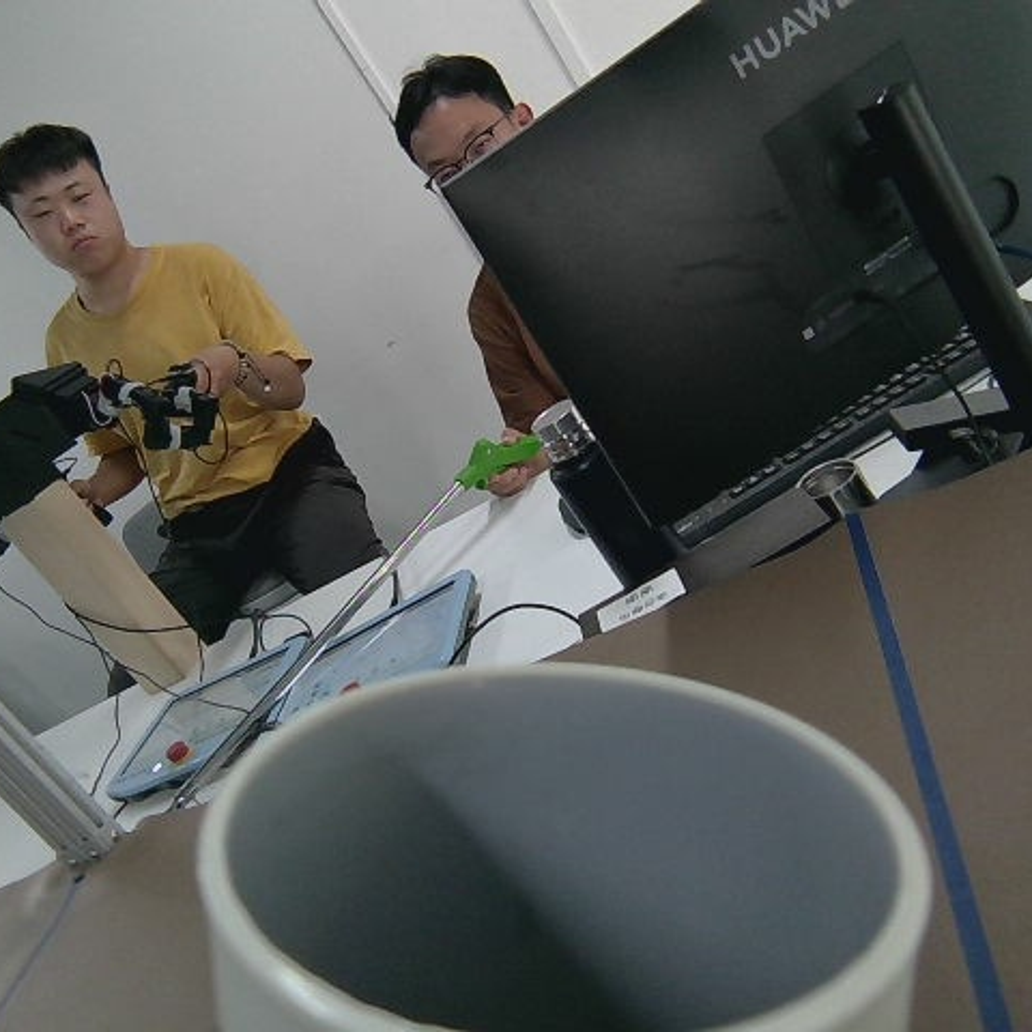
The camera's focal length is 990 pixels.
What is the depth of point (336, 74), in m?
2.460
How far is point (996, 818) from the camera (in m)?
0.443
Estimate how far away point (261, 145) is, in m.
2.570
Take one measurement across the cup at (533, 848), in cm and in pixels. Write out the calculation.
Physical size ≈ 8.3 cm
Edges: (198, 848), (923, 848)
Apparent size = 923 − 198 = 725 px
